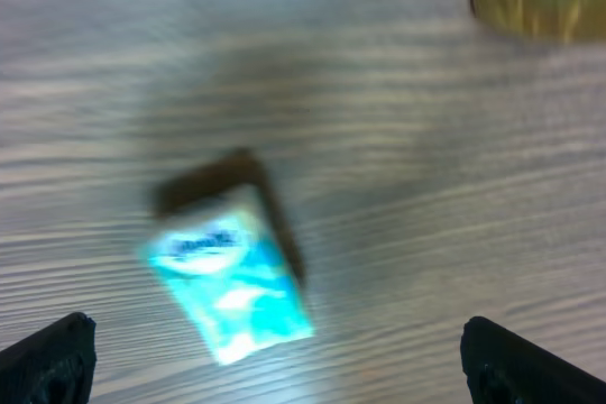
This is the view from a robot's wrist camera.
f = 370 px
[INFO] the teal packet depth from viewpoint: 15 centimetres
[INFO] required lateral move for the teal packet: Left
